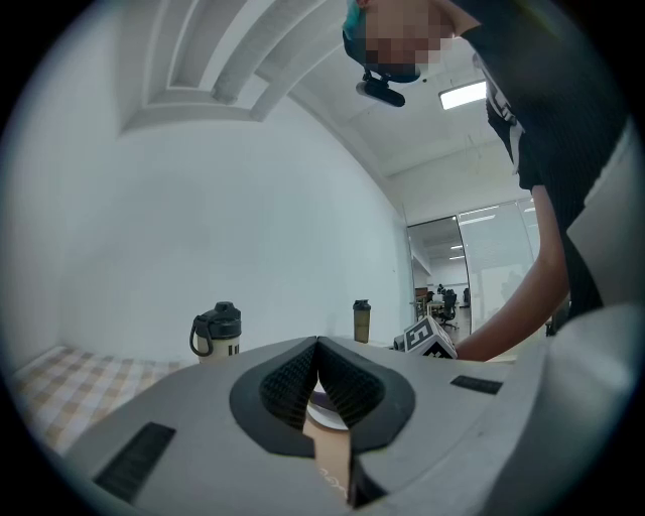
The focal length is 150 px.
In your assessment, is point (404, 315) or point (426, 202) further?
point (426, 202)

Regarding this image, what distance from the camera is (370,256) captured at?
134.7cm

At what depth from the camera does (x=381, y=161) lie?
2.57 m

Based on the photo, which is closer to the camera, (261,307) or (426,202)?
(261,307)

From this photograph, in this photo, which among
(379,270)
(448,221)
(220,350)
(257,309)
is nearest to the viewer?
(220,350)

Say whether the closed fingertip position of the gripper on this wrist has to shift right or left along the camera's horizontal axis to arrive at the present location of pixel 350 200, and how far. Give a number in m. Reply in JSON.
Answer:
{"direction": "right", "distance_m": 0.226}

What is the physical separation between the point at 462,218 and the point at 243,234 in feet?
10.75

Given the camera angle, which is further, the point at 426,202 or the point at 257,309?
the point at 426,202

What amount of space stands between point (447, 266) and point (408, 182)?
202.5 cm

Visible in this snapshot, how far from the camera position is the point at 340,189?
1.13m

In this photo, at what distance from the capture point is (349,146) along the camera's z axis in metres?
1.86

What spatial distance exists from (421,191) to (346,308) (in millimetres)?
2877

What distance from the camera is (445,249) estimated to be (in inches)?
106.30

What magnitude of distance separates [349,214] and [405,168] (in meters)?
2.47

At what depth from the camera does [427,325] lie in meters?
0.22

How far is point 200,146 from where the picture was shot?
0.42m

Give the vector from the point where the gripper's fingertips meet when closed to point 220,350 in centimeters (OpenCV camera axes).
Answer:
(-18.3, 10.5, 9.9)

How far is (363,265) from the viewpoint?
1.22m

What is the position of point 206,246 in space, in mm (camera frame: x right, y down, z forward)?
(-390, -40, 437)

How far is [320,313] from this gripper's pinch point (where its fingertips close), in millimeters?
716

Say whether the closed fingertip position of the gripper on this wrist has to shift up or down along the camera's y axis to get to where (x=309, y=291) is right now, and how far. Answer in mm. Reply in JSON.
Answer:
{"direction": "down", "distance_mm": 115}

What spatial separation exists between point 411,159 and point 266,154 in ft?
9.67

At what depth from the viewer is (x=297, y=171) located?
810 millimetres

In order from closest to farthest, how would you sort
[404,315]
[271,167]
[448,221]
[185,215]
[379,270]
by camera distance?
[185,215] → [271,167] → [379,270] → [404,315] → [448,221]

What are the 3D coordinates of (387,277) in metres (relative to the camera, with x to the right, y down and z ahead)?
(0.724, 0.216, 1.608)

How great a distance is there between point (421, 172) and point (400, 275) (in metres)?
2.18

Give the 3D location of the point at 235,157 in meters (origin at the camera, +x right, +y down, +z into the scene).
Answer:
(-0.379, -0.439, 0.537)
